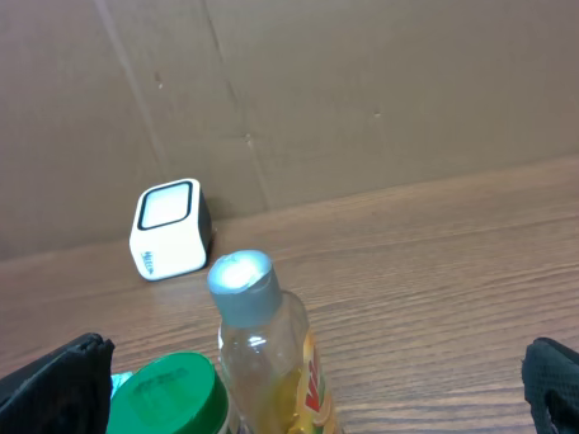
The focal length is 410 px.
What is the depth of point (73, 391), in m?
0.08
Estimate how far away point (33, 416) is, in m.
0.07
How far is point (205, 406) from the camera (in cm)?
22.7
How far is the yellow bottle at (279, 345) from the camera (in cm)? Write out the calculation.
Physical span ≈ 4.8 cm
Edges: (219, 362), (313, 336)
Span in pixels = √((313 − 219)² + (362 − 336)²) = 98 px
Depth = focal length × physical span / span in pixels = 410 × 4.8 / 98 = 20.1 cm
